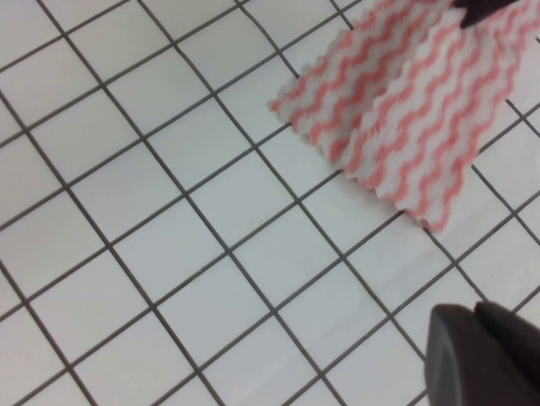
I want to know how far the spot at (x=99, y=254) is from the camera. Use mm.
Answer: Along the camera's viewing axis, the spot at (x=99, y=254) is 276 mm out.
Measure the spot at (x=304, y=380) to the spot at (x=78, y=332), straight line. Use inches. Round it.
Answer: The real-world distance between the spot at (x=304, y=380) and the spot at (x=78, y=332) is approximately 5 in.
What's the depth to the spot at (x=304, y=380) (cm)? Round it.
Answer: Looking through the camera, the spot at (x=304, y=380) is about 26 cm away.
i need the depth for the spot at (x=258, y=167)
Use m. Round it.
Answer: Measured from the camera, the spot at (x=258, y=167) is 0.30 m away.
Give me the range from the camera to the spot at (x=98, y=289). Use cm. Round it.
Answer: From the viewpoint of this photo, the spot at (x=98, y=289) is 27 cm away.
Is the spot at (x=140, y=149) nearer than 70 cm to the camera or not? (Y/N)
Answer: Y
